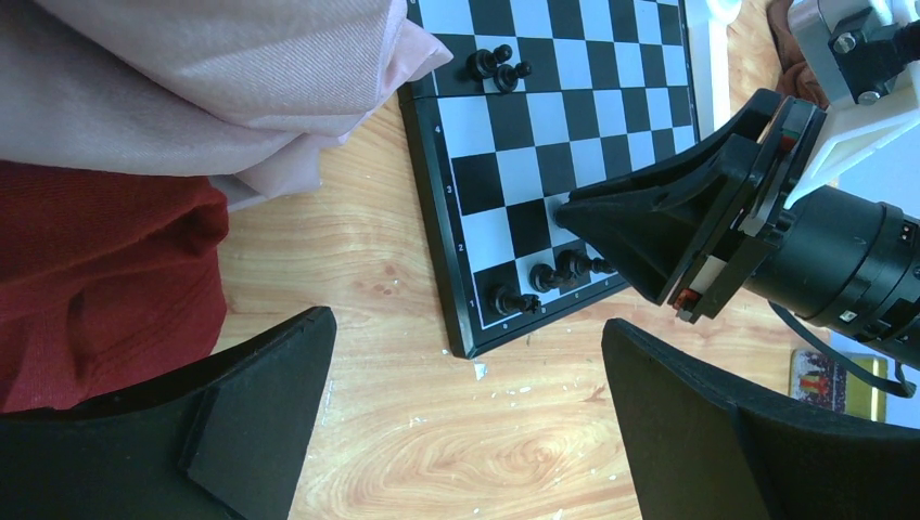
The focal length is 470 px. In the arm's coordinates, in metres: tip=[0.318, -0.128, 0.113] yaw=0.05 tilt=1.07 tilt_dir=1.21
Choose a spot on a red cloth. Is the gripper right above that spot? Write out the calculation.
Red cloth: at (113, 309)
Going straight down, the gripper lands at: (344, 310)
Offset right in the image ≈ -0.092 m
Offset up in the image ≈ 0.002 m
Image right, in the arm's axes = (cos(yaw), sin(yaw)) = (cos(0.05), sin(0.05)) = (0.999, 0.050)
Image up, in the arm's axes = (-sin(yaw), cos(yaw)) = (-0.050, 0.999)
Move = offset right * image right + offset up * image up = -0.092 * (0.999, 0.050) + 0.002 * (-0.050, 0.999) = (-0.092, -0.003) m
Target = tip + move = (0.318, -0.128) + (-0.092, -0.003) = (0.226, -0.131) m
Length of the move = sqrt((-0.092)^2 + (-0.003)^2) = 0.092 m
Lined up (within 0.02 m)? 0.092 >= 0.02, so no
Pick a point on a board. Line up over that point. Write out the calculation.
Board: at (596, 118)
Going straight down, the gripper lands at: (344, 310)
Offset right in the image ≈ 0.164 m
Offset up in the image ≈ 0.131 m
Image right, in the arm's axes = (cos(yaw), sin(yaw)) = (cos(0.05), sin(0.05)) = (0.999, 0.050)
Image up, in the arm's axes = (-sin(yaw), cos(yaw)) = (-0.050, 0.999)
Move = offset right * image right + offset up * image up = 0.164 * (0.999, 0.050) + 0.131 * (-0.050, 0.999) = (0.157, 0.139) m
Target = tip + move = (0.318, -0.128) + (0.157, 0.139) = (0.475, 0.011) m
Length of the move = sqrt(0.157^2 + 0.139^2) = 0.210 m
Lined up before the move (within 0.02 m)? 0.210 >= 0.02, so no
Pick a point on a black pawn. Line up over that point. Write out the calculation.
Black pawn: at (509, 73)
Going straight down, the gripper lands at: (344, 310)
Offset right in the image ≈ 0.078 m
Offset up in the image ≈ 0.133 m
Image right, in the arm's axes = (cos(yaw), sin(yaw)) = (cos(0.05), sin(0.05)) = (0.999, 0.050)
Image up, in the arm's axes = (-sin(yaw), cos(yaw)) = (-0.050, 0.999)
Move = offset right * image right + offset up * image up = 0.078 * (0.999, 0.050) + 0.133 * (-0.050, 0.999) = (0.071, 0.137) m
Target = tip + move = (0.318, -0.128) + (0.071, 0.137) = (0.389, 0.009) m
Length of the move = sqrt(0.071^2 + 0.137^2) = 0.154 m
Lined up before the move (within 0.02 m)? 0.154 >= 0.02, so no
